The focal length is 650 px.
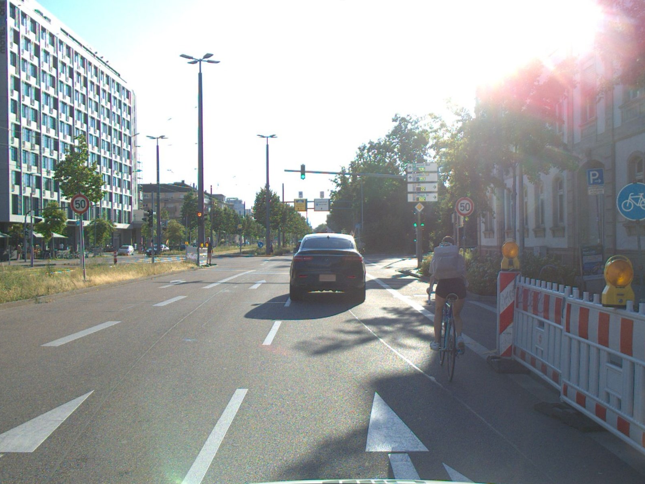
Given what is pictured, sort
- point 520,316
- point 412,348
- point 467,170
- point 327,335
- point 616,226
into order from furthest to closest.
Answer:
point 467,170 → point 616,226 → point 327,335 → point 412,348 → point 520,316

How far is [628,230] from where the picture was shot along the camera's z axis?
20638mm

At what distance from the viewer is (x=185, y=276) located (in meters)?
28.8

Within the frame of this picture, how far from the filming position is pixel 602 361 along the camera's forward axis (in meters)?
5.23

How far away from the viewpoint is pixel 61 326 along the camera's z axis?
459 inches

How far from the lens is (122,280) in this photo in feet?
76.0

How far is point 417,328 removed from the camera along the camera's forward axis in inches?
465

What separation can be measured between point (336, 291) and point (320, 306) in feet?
4.00

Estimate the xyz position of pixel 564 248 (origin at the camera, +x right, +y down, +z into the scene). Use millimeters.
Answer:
(9906, 240, 26384)

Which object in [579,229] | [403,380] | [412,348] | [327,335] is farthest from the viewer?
[579,229]

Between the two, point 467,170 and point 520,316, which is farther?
point 467,170

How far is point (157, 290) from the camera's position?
68.2 ft

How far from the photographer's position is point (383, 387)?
264 inches

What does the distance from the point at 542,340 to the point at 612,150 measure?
16.6 meters

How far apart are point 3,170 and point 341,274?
2977 inches

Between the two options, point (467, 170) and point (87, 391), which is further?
point (467, 170)

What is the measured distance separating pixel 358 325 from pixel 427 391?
17.6 ft

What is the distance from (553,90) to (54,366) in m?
15.1

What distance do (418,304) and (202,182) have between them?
26.6m

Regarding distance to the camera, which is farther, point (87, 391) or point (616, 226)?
point (616, 226)

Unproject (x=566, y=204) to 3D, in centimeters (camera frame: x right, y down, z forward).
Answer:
(984, -144, 2600)

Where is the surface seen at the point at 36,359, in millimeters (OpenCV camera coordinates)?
(-3703, 1455, 8532)

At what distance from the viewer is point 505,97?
1950 cm
